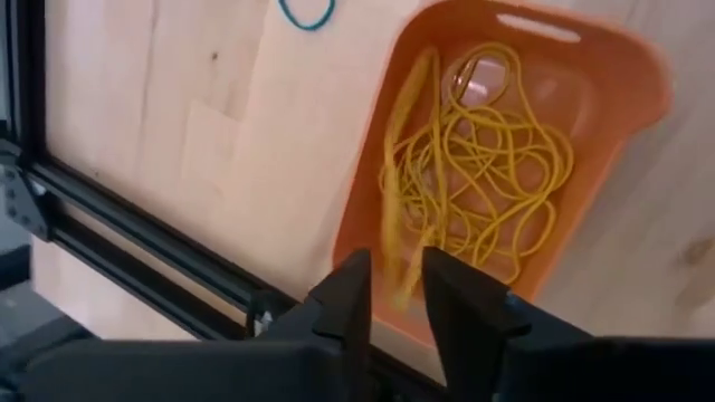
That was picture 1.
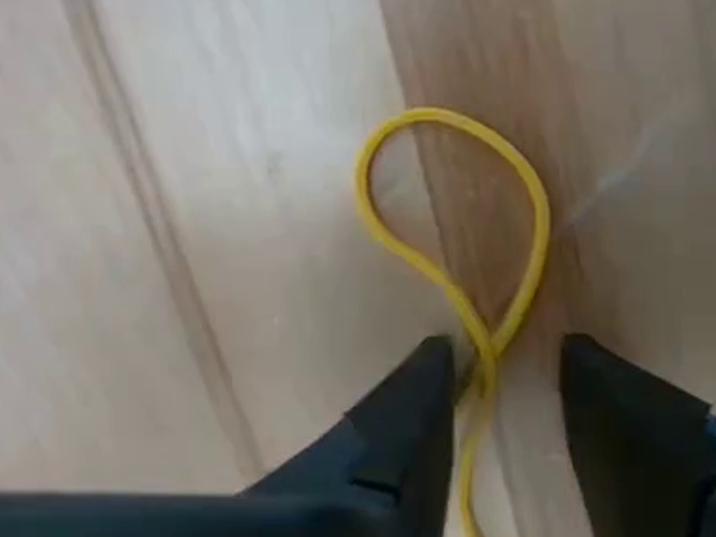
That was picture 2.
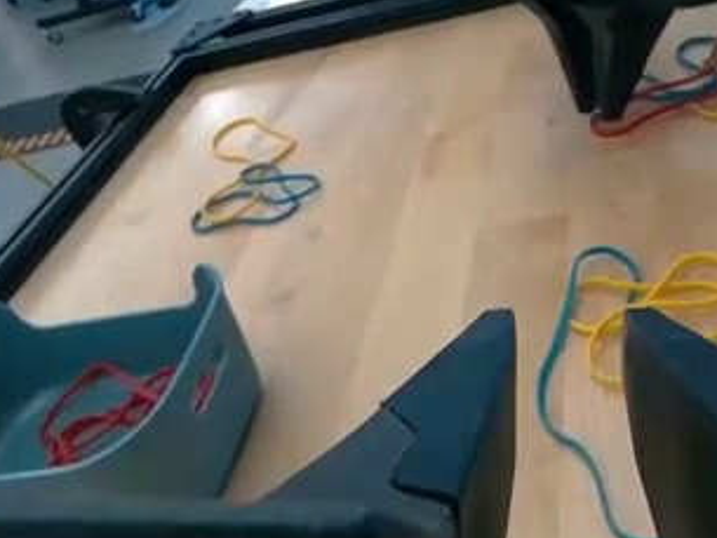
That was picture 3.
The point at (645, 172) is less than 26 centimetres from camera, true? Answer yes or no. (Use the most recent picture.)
No.
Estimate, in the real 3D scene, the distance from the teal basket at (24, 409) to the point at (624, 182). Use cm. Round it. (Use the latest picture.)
31 centimetres.
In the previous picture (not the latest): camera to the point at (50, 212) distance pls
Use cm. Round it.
10 centimetres.
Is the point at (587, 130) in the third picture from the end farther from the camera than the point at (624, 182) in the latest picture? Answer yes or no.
No.
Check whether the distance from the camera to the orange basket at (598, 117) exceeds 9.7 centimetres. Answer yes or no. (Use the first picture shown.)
Yes.
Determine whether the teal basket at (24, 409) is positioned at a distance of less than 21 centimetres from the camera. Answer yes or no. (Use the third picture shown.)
No.
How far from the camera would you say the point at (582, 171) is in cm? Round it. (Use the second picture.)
8 centimetres.
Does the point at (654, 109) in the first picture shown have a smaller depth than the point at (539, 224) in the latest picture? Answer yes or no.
Yes.
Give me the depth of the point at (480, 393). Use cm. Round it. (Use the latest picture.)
8 centimetres.
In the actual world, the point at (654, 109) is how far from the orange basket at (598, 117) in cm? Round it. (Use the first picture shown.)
5 centimetres.
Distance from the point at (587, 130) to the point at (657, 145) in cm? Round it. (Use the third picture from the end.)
3 centimetres.
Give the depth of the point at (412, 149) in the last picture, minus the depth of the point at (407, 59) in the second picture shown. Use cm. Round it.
39 centimetres.
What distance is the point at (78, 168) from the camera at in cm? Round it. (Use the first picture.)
34 centimetres.
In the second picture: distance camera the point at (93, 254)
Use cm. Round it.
10 centimetres.
